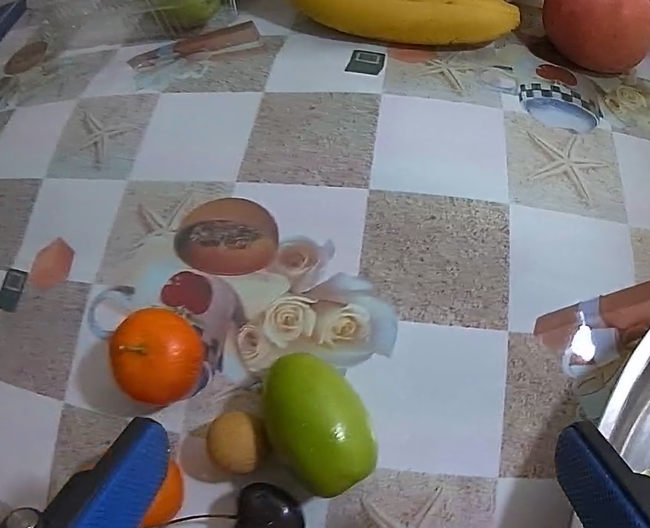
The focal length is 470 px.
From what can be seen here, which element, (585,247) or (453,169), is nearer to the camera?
(585,247)

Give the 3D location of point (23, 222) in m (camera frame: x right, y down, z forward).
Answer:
(-0.181, -0.026, 0.237)

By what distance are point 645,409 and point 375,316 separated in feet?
0.408

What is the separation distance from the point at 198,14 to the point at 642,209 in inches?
11.55

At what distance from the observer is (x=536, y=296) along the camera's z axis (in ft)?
0.609

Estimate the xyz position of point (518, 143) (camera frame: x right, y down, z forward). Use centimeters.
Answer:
(9.7, -6.2, 21.8)

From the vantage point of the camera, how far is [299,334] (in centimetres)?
19.2

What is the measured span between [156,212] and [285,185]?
0.068 meters

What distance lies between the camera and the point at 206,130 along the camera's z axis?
0.242 meters

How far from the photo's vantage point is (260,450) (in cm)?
15.9

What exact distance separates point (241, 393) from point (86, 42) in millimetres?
305

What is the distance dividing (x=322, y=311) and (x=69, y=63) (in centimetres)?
28.1

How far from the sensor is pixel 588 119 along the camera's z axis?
0.222 m

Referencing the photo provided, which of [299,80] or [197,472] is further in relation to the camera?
[299,80]

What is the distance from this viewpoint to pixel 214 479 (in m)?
0.171

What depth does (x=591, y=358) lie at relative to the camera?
0.564 feet

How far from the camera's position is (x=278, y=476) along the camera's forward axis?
168 mm

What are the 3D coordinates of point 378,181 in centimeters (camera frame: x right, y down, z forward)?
(2.5, -3.9, 21.6)

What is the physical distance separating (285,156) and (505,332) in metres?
0.133

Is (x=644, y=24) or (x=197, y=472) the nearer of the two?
(x=197, y=472)

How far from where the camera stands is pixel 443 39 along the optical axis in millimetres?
242

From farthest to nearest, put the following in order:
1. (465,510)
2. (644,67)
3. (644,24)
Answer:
(644,67) → (644,24) → (465,510)

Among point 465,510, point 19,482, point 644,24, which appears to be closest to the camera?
point 465,510
